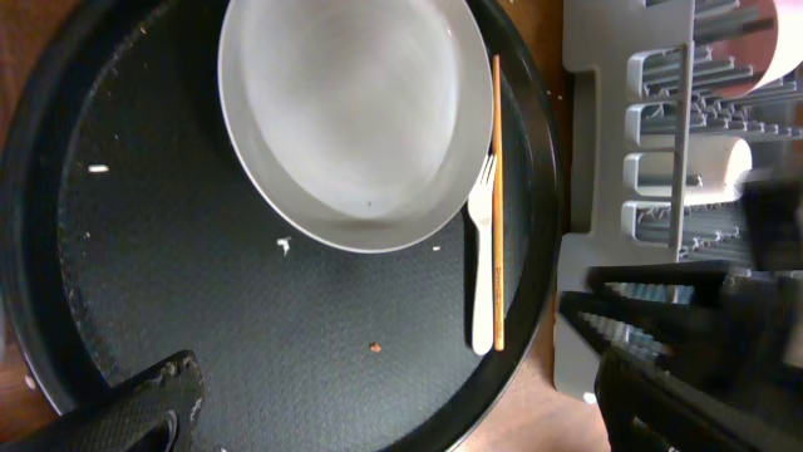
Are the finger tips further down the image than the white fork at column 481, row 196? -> yes
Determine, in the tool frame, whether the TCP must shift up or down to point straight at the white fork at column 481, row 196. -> down
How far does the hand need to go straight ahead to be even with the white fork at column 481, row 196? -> 8.9 inches
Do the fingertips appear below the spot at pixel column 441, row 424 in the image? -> no
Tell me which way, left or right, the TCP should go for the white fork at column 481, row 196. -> right
